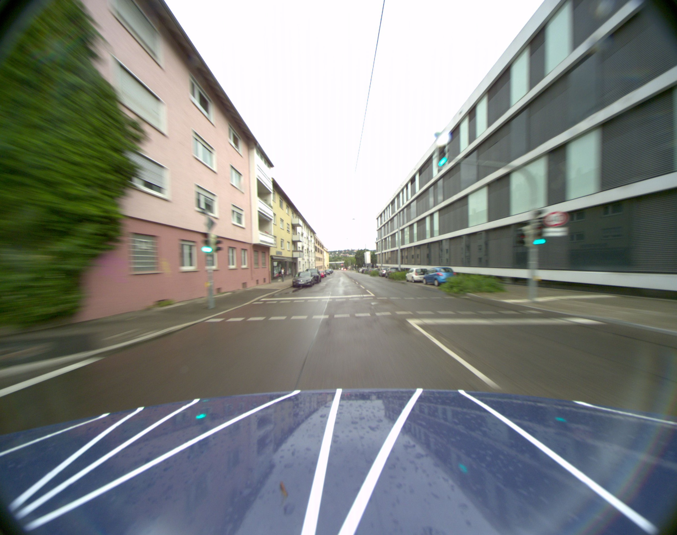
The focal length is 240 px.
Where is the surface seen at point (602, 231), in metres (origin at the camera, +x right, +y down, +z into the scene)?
(11.94, -1.76, 10.79)

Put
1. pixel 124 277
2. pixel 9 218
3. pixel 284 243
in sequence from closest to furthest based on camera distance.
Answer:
pixel 9 218
pixel 124 277
pixel 284 243

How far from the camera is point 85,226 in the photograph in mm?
6670

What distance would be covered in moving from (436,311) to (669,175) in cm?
964

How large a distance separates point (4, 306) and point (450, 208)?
29.1 m

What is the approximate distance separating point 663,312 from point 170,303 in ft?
58.0

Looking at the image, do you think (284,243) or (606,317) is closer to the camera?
(606,317)

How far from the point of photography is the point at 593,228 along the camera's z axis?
11107 mm

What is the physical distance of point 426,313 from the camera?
8.38 meters

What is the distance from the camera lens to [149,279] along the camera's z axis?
9.37m

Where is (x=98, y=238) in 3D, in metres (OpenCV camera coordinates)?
(-7.13, -0.93, 7.04)

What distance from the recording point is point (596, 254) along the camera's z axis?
11.0m

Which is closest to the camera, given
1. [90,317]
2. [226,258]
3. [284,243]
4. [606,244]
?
[90,317]

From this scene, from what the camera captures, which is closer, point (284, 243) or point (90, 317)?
point (90, 317)

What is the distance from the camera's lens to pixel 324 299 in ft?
43.5

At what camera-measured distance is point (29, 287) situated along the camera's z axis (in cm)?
545

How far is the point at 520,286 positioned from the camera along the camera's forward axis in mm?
15871

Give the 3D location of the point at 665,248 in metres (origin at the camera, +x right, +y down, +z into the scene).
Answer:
(11.96, -0.82, 8.75)

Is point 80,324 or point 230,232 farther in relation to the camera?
point 230,232

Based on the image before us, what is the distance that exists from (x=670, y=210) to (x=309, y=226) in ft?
183

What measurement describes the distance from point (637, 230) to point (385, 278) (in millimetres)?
26051

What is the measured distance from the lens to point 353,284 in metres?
24.3

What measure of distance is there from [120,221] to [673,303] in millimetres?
18886
